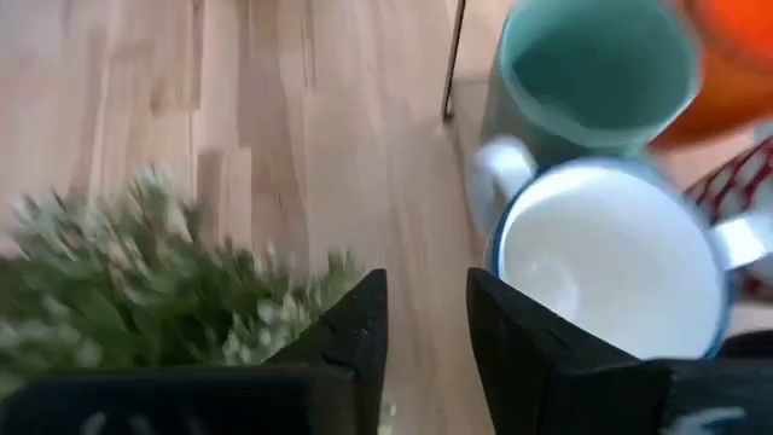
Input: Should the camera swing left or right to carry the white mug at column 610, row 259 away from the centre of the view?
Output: left
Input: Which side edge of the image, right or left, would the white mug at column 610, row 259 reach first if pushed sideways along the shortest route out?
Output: right
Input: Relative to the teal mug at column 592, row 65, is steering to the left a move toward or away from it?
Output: away from
